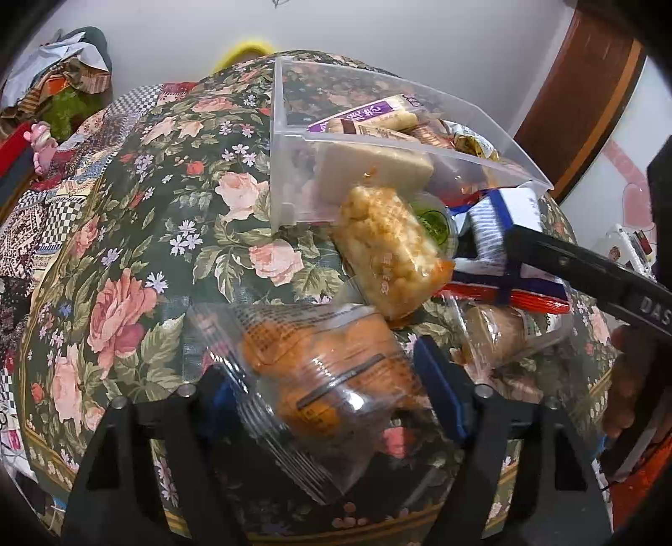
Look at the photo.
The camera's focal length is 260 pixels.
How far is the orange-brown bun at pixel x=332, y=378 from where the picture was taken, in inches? 3.3
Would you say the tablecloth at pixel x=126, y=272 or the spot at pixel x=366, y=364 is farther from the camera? tablecloth at pixel x=126, y=272
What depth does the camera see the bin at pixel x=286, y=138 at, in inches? 4.2
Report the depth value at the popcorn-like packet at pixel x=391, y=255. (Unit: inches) 4.9
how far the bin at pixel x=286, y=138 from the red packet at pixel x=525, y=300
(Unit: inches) 6.1
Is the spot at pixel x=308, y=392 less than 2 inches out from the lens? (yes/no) no
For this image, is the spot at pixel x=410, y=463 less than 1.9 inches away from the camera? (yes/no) no
